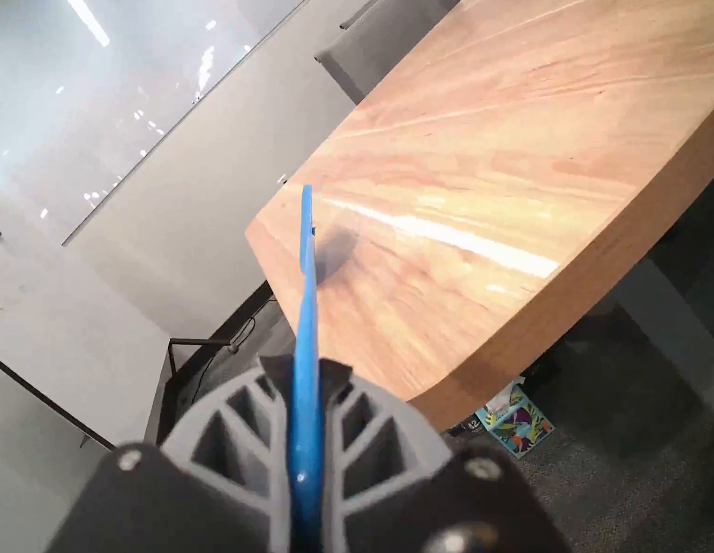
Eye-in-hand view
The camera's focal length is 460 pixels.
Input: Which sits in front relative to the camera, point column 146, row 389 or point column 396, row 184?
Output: point column 396, row 184
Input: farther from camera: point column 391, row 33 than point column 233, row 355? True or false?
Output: false
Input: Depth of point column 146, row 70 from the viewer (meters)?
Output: 2.49
